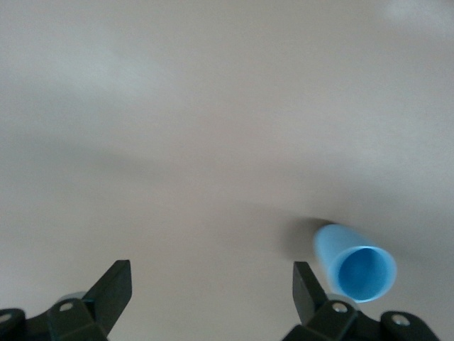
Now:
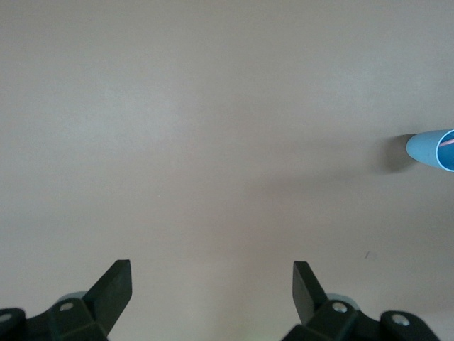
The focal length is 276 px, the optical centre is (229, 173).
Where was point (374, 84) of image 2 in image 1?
[303, 137]
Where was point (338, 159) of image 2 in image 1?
[223, 216]
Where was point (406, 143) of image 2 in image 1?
[314, 230]
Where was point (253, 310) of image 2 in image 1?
out of view
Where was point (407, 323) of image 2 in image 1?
on the gripper
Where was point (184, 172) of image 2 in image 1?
[11, 152]
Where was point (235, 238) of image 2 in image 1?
[55, 263]
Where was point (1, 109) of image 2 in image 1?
out of view
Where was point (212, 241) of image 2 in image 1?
[23, 255]
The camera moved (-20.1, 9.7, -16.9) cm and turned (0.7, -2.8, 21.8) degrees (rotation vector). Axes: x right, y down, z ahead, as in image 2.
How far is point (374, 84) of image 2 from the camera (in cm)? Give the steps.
In image 1: (303, 137)
Lens distortion: small
With the camera's turn undone = (303, 137) rotated by (-0.7, 2.8, -21.8) degrees = (299, 112)
Disparity in x = 299 - 374 = -75 px
Pixels from centre = 299 - 229 = 70 px
Depth = (focal length * move right - pixels from centre * move ahead) / disparity = (276 * (-20.1) - 70 * (-16.9)) / (-75) = (-5547.6 - (-1183)) / (-75) = -4364.6 / (-75) = 58.2 cm
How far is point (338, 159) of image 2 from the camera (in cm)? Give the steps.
In image 1: (223, 216)
Lens distortion: small
With the camera's turn undone = (223, 216) rotated by (-0.7, 2.8, -21.8) degrees = (253, 216)
Disparity in x = 253 - 338 = -85 px
Pixels from centre = 253 - 229 = 24 px
Depth = (focal length * move right - pixels from centre * move ahead) / disparity = (276 * (-20.1) - 24 * (-16.9)) / (-85) = (-5547.6 - (-405.6)) / (-85) = -5142 / (-85) = 60.5 cm
